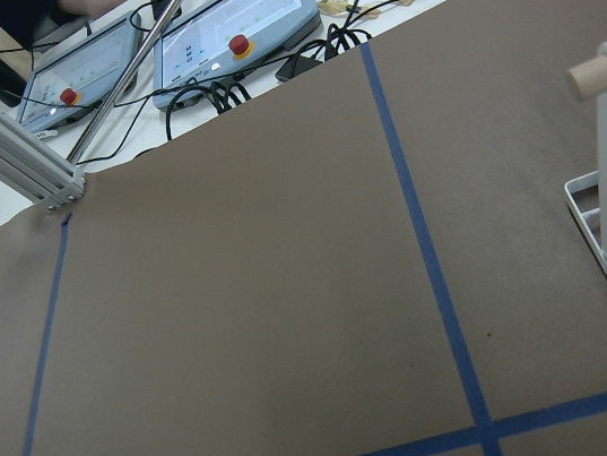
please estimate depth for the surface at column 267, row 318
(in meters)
0.424 m
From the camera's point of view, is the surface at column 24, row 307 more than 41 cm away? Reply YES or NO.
YES
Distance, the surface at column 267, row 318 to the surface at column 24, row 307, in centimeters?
32.6 cm
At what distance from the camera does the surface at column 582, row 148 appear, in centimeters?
37.5 cm
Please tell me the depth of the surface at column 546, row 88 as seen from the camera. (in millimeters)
416 mm
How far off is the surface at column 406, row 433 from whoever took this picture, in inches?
13.0 in
